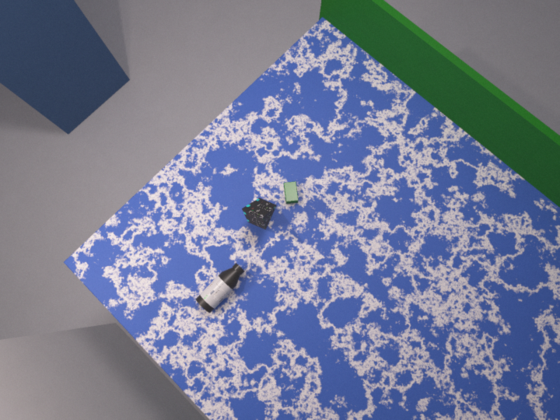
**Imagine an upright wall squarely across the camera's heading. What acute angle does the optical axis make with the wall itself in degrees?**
12

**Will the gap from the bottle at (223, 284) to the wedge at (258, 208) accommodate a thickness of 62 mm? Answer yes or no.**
Yes.

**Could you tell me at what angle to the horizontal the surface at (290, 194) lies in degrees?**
0

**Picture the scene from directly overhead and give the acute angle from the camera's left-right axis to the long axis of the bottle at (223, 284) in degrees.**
47

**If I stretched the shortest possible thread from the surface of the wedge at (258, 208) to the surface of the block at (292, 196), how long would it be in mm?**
23

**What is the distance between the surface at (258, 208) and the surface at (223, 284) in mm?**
195

